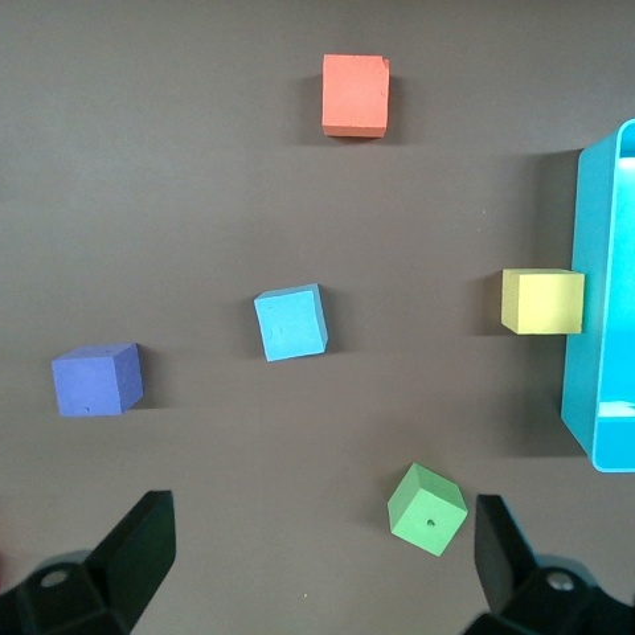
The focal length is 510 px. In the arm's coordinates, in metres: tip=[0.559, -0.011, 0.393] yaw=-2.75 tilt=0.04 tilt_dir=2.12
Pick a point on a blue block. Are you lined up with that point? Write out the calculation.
Blue block: at (97, 377)
Going straight down, the gripper lands at: (347, 318)
Offset right in the image ≈ -0.247 m
Offset up in the image ≈ -0.046 m
Image right, in the arm's axes = (cos(yaw), sin(yaw)) = (cos(-2.75), sin(-2.75)) = (-0.924, -0.382)
Image up, in the arm's axes = (-sin(yaw), cos(yaw)) = (0.382, -0.924)
Move = offset right · image right + offset up · image up = -0.247 · (-0.924, -0.382) + (-0.046) · (0.382, -0.924) = (0.211, 0.137) m
New position = tip + move = (0.559, -0.011) + (0.211, 0.137) = (0.770, 0.126) m
Distance to move = √(0.211² + 0.137²) = 0.252 m
Lined up (within 0.02 m)? 0.252 ≥ 0.02, so no
